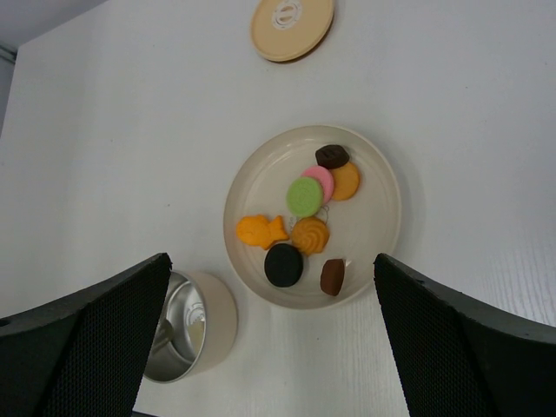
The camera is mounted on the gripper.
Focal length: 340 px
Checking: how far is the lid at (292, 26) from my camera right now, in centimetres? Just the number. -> 43.3
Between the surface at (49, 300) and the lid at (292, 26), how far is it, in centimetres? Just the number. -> 55.9
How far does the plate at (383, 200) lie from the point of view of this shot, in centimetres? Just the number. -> 34.1
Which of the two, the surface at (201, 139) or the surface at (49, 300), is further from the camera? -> surface at (49, 300)
